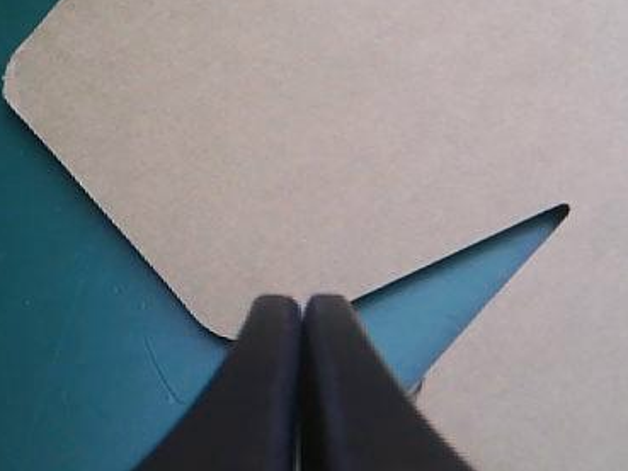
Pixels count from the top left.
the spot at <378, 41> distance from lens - 26.1 cm
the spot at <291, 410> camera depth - 9.5 cm
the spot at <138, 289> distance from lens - 23.7 cm
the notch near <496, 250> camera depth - 24.1 cm
